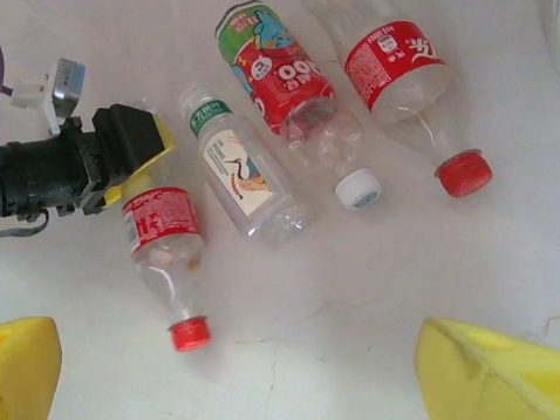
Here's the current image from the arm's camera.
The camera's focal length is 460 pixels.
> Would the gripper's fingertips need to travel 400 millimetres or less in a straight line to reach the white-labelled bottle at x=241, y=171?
yes
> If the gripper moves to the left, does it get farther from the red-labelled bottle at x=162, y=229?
no
